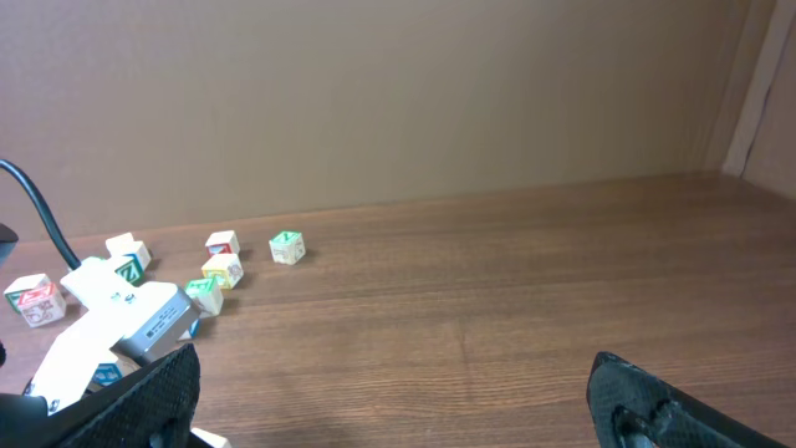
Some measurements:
If this photo were flipped left to right, which half would the pale cube at (222, 268) appear in, left or right?
Answer: right
Which answer, right or left, is the mistaken side of the gripper where the green-faced cube at (289, 250) sits in the camera view?
Answer: right
